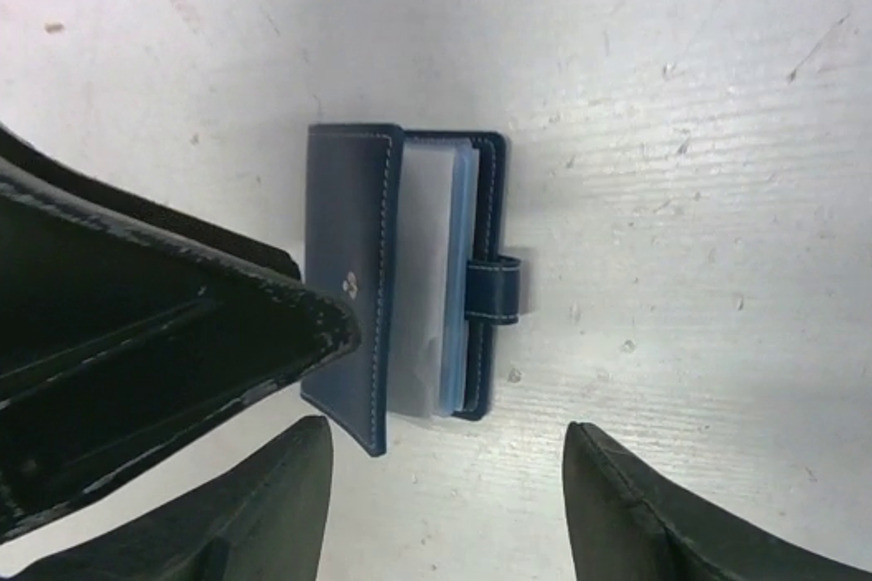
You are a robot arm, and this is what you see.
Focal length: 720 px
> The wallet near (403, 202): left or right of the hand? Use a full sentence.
In the photo, the wallet near (403, 202) is found to the left of the gripper.
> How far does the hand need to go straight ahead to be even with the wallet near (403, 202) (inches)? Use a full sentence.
The fingertips would come level with the wallet near (403, 202) after a forward move of 4 in.
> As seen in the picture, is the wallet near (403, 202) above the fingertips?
Yes.
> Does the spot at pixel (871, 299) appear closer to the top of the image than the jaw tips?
Yes.
